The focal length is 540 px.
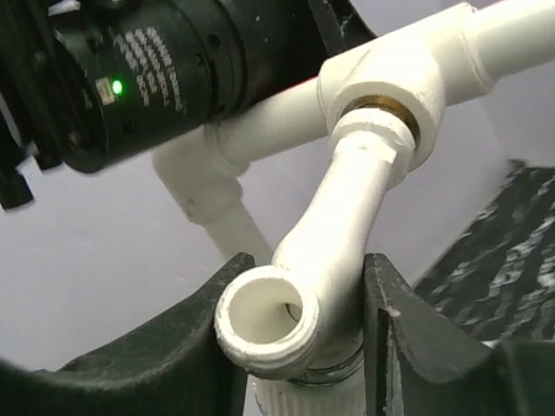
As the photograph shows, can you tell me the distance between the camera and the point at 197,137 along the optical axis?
25.3 centimetres

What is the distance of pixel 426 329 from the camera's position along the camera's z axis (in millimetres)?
87

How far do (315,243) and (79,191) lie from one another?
49.5 cm

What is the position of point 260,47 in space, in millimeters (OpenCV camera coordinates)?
(-7, -65, 218)

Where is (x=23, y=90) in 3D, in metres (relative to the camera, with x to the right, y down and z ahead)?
(-0.082, -0.038, 0.182)

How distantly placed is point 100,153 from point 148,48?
0.039m

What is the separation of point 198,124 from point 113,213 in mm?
403

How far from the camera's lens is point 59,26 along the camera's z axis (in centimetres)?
17.6

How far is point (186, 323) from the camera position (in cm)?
9.5

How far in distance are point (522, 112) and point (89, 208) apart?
63.3 centimetres

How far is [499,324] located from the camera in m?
0.585

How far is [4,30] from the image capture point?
6.95 inches

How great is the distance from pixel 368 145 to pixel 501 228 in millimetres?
645

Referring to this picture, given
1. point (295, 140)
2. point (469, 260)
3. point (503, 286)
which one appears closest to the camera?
point (295, 140)

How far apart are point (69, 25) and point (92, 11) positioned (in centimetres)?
1.1

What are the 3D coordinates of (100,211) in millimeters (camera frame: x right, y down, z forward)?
(-185, 3, 585)

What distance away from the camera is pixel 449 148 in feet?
2.704

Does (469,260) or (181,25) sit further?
(469,260)

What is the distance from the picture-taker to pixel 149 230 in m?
0.613

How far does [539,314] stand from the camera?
562 mm

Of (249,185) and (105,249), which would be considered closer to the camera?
(105,249)

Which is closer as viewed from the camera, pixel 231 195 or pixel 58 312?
pixel 231 195

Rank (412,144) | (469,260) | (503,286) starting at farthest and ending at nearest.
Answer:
(469,260)
(503,286)
(412,144)
